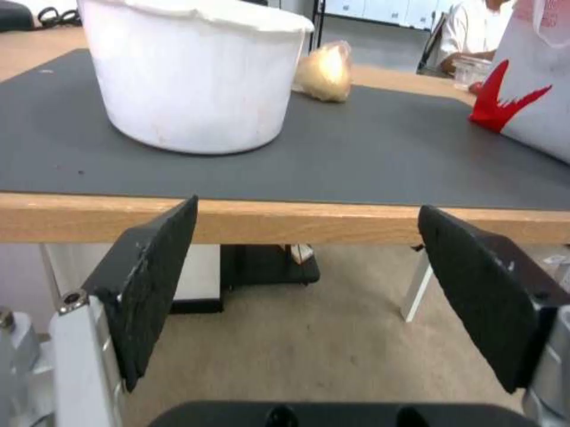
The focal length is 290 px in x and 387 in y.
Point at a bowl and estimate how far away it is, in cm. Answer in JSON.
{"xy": [190, 77], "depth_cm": 23.5}
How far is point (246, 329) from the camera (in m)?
1.115
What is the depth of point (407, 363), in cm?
110.7
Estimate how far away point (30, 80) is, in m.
0.348
